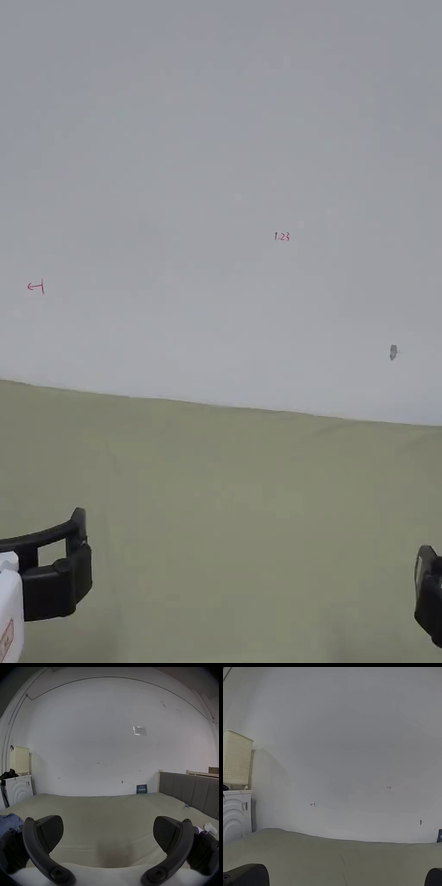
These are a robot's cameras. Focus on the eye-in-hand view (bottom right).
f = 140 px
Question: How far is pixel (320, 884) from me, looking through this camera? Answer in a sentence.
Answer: The distance between the lens and pixel (320, 884) is 0.447 meters.

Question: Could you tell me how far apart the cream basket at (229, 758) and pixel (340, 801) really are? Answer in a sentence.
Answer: The distance separating the cream basket at (229, 758) and pixel (340, 801) is roughly 1.033 meters.

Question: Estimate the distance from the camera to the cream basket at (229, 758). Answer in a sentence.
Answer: In camera coordinates, the cream basket at (229, 758) has a depth of 0.981 meters.

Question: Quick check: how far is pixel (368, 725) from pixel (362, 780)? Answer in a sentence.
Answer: Pixel (368, 725) and pixel (362, 780) sit about 0.514 meters from each other.

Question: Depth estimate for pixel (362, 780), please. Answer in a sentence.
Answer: From where the picture was taken, pixel (362, 780) is about 1.146 meters away.

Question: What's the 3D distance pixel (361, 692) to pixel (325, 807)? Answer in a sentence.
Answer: The vector from pixel (361, 692) to pixel (325, 807) has a length of 1.195 meters.

